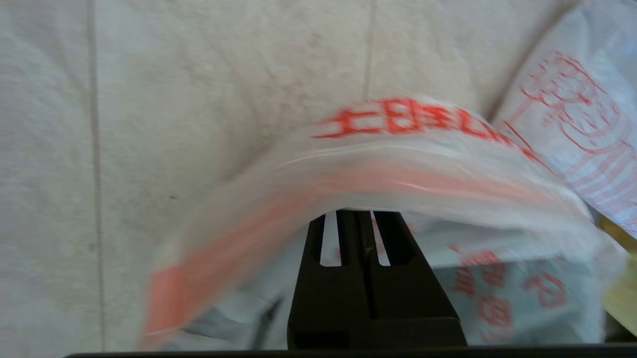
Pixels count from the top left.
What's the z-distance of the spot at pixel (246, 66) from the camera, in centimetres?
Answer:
Depth: 36.6 centimetres.
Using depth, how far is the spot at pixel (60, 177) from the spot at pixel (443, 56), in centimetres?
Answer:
Close to 47.9 centimetres.
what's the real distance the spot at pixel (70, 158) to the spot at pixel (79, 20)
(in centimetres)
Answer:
Looks like 13.7 centimetres.
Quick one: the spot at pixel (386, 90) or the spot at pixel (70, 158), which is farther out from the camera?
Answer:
The more distant is the spot at pixel (386, 90).
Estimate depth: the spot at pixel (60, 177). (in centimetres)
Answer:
Maybe 33.5 centimetres.
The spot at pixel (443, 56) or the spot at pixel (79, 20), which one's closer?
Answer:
Closer: the spot at pixel (79, 20)
